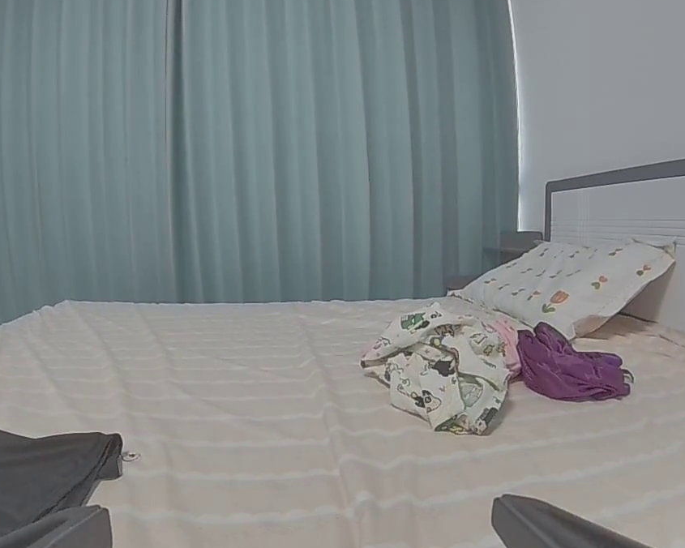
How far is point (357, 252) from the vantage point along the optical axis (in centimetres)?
191.9

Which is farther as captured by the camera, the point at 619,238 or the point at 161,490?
the point at 619,238

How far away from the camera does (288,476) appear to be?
44.1 cm

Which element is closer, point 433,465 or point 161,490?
point 161,490

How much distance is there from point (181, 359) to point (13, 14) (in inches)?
90.90

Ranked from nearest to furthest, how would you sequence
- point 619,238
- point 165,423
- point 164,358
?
point 165,423 < point 164,358 < point 619,238

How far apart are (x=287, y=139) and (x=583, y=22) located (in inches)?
50.04

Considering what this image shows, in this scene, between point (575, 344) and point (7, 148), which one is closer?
point (575, 344)

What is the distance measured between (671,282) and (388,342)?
2.623 ft

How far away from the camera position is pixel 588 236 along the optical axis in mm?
1321

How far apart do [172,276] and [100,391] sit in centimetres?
128.9

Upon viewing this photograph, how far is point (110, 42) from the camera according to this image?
1741 millimetres

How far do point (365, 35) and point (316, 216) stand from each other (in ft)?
2.867

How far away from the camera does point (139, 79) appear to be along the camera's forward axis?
69.85 inches

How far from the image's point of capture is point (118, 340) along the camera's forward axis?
3.185 feet

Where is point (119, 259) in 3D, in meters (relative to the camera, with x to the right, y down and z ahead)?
(-1.075, -0.078, 1.866)

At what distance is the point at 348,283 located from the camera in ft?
6.354

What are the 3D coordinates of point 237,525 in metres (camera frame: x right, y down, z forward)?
(-0.095, 0.238, 0.350)

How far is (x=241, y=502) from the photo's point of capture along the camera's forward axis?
0.388 meters

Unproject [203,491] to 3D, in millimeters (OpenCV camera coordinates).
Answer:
(-146, 233, 400)

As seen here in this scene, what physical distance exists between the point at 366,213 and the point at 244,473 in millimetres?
1556

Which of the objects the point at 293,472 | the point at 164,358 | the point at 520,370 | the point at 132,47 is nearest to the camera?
the point at 293,472

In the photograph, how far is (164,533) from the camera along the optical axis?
1.062ft
